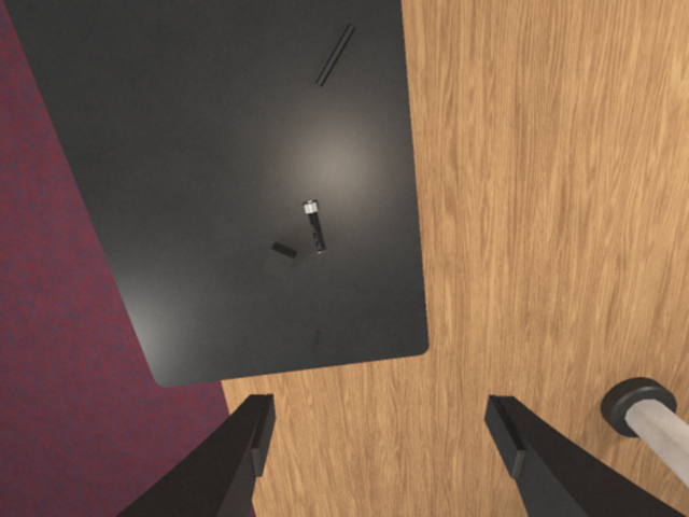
The surface at [294, 214] — depth in mm?
402 mm
Can you tell how far the surface at [404, 348] is from the camera in mm?
461 mm
Camera distance of the bolt at [314, 224] in mm?
392 mm
What depth does the camera see the surface at [153, 58] at in mm?
349 mm
Tell me the distance from the viewpoint to the surface at [662, 83]. (in mm)
358 mm
Tell me how far into the scene the surface at [579, 249] sits, measured from the camera. (in mm)
417 mm
distance from camera to the surface at [461, 106] in mm?
365 mm
What depth does the camera see the surface at [367, 183] at in mm?
390 mm
